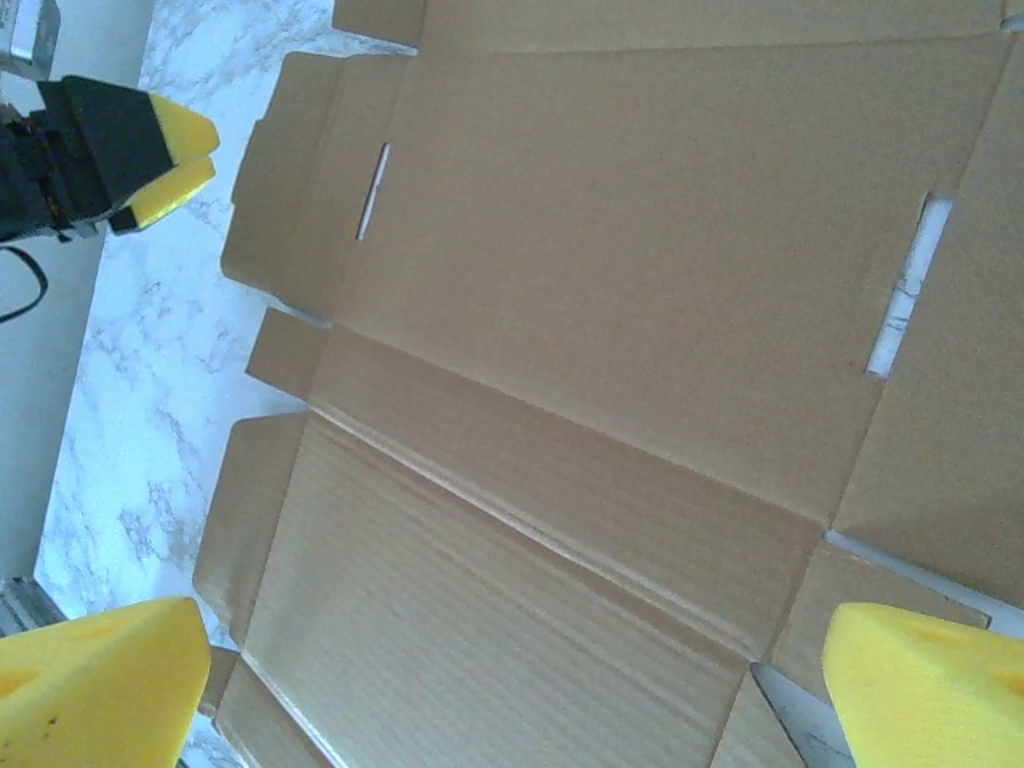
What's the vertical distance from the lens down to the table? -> About 8.8 inches
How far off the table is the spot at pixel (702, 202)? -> About 0.0 inches
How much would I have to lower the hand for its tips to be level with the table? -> About 5.7 inches
